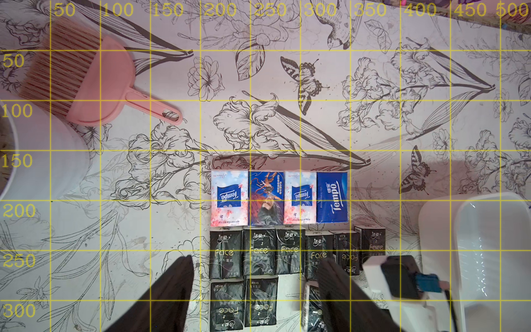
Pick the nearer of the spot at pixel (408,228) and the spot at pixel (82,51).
spot at pixel (82,51)
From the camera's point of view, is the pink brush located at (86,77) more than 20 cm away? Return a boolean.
true
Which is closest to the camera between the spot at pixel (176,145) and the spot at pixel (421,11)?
spot at pixel (176,145)
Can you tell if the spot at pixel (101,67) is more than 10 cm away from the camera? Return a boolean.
true
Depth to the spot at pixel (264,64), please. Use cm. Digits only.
30.3
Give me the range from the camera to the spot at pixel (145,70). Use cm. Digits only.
27.2
